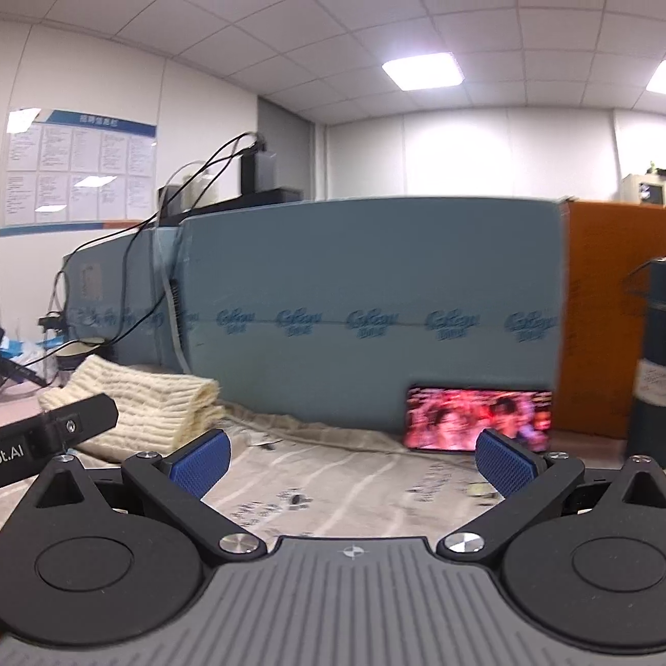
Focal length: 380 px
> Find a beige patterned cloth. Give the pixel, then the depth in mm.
(344, 492), 318 millimetres
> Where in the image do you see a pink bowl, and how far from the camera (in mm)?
Not visible
